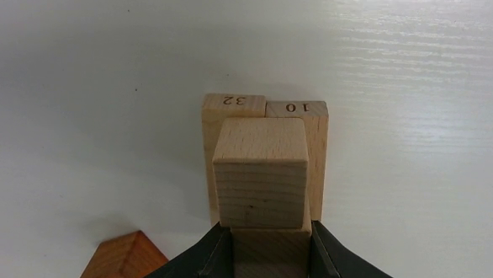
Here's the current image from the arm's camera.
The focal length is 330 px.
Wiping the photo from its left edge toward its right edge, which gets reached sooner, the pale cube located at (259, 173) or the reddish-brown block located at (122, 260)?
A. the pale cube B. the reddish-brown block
B
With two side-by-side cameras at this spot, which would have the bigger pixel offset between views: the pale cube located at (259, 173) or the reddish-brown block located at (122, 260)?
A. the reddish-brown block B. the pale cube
B
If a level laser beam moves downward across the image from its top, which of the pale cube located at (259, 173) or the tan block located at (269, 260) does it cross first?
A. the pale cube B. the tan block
A
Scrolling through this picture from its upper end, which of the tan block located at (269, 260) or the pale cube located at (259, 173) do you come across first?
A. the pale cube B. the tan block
A
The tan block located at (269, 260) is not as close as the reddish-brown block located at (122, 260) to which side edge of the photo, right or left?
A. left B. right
A
